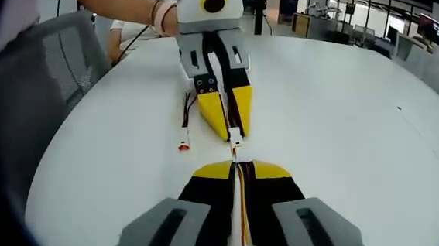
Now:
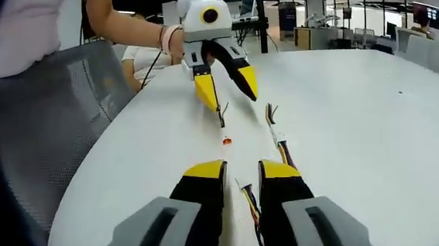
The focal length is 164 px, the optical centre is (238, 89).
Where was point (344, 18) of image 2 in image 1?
[347, 12]
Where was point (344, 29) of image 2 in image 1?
[345, 23]
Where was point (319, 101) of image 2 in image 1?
[307, 104]
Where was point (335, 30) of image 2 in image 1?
[335, 23]
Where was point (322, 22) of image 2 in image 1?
[323, 12]
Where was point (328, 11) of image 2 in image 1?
[331, 2]
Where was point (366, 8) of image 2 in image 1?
[370, 7]
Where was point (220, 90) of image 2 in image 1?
hidden
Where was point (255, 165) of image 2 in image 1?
hidden
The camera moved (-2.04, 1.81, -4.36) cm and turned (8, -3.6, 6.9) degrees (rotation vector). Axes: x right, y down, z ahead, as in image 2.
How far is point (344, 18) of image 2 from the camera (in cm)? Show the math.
Match in image 1: (347, 12)
Lens distortion: too large to triangulate
Depth ≈ 381.4 cm
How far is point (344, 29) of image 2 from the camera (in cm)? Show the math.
Match in image 1: (345, 23)
Lens distortion: too large to triangulate
Depth ≈ 431.0 cm
